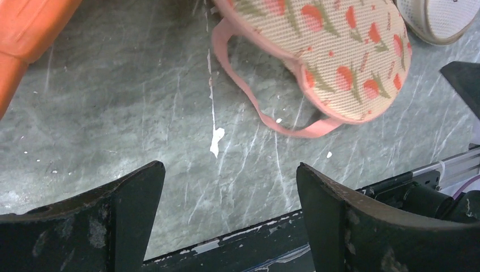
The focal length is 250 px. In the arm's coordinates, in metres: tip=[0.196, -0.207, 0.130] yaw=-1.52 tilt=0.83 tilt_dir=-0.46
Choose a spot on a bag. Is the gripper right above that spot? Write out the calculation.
Bag: pixel (337, 39)
Spot straight below the gripper: (179, 135)
Offset right in the picture ~ 0.142 m
Offset up in the picture ~ 0.097 m
Picture right, in the arm's axes = (cos(yaw), sin(yaw)) = (cos(-1.52), sin(-1.52)) = (0.051, -0.999)
Picture up, in the arm's axes = (-sin(yaw), cos(yaw)) = (0.999, 0.051)
Move = offset right * picture right + offset up * picture up = 0.142 * (0.051, -0.999) + 0.097 * (0.999, 0.051) = (0.104, -0.137) m
New position = tip + move = (0.196, -0.207) + (0.104, -0.137) = (0.300, -0.344) m
Length of the move = sqrt(0.104**2 + (-0.137)**2) = 0.172 m
Lined up (within 0.02 m)? 0.172 >= 0.02, so no
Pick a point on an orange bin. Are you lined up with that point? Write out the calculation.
Orange bin: pixel (34, 19)
Spot straight below the gripper: (179, 135)
Offset right in the picture ~ -0.088 m
Offset up in the picture ~ 0.075 m
Picture right, in the arm's axes = (cos(yaw), sin(yaw)) = (cos(-1.52), sin(-1.52)) = (0.051, -0.999)
Picture up, in the arm's axes = (-sin(yaw), cos(yaw)) = (0.999, 0.051)
Move = offset right * picture right + offset up * picture up = -0.088 * (0.051, -0.999) + 0.075 * (0.999, 0.051) = (0.070, 0.092) m
New position = tip + move = (0.196, -0.207) + (0.070, 0.092) = (0.266, -0.115) m
Length of the move = sqrt(0.070**2 + 0.092**2) = 0.116 m
Lined up (within 0.02 m)? 0.116 >= 0.02, so no
